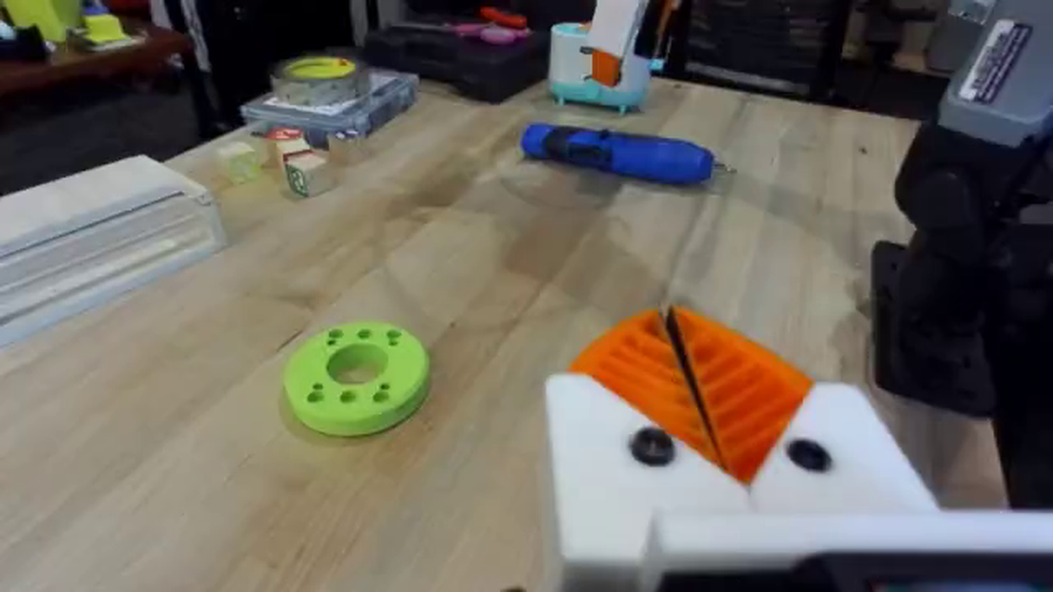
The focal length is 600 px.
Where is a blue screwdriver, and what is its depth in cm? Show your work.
Pixel: (660, 158)
Edge pixels: (522, 140), (726, 169)
Size in pixels = √((726 - 522)² + (169 - 140)²) = 206 px
True size ≈ 23.1 cm
Distance from the camera = focal length · true size / size in pixels = 600 · 23.1 / 206 = 67.3 cm
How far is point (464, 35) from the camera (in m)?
0.826
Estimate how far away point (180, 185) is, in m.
0.486
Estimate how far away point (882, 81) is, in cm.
179.2
